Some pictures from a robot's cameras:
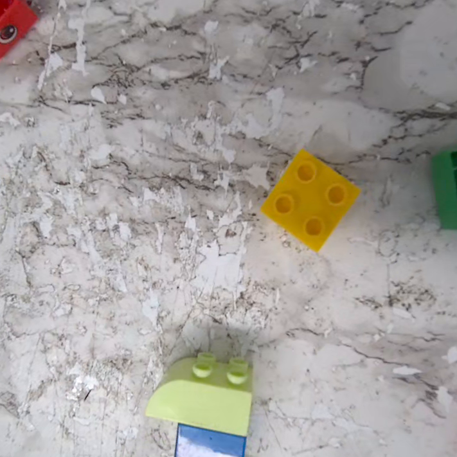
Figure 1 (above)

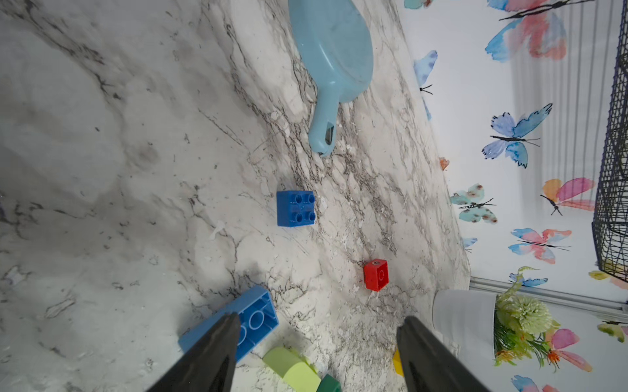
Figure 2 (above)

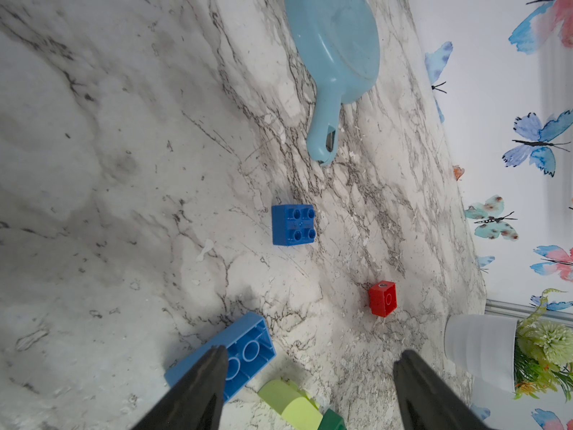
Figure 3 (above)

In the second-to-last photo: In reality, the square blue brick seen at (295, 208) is 1.4 inches wide.
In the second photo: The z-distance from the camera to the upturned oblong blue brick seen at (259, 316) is 6.7 inches.
